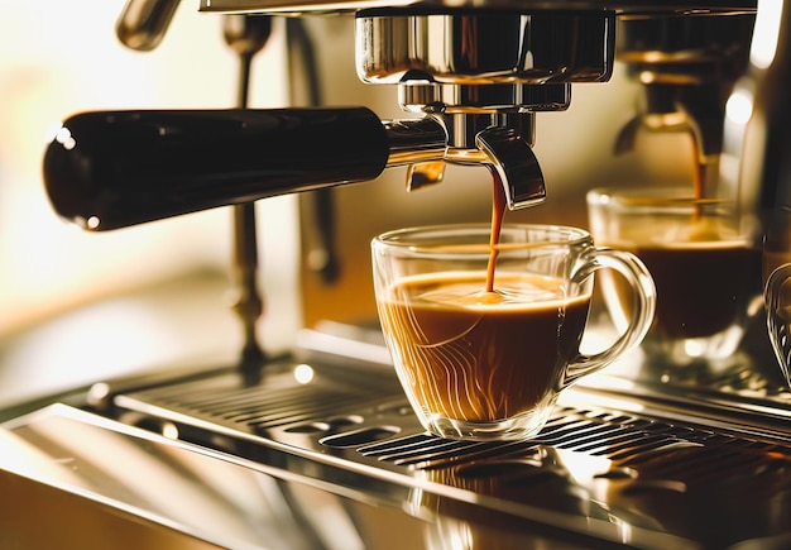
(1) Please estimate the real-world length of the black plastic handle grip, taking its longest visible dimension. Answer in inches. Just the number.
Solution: 3.6
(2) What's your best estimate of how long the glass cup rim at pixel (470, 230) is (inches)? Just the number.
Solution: 2.8
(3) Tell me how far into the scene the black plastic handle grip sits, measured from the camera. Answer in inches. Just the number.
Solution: 19.4
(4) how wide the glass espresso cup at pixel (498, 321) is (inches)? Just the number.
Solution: 3.4
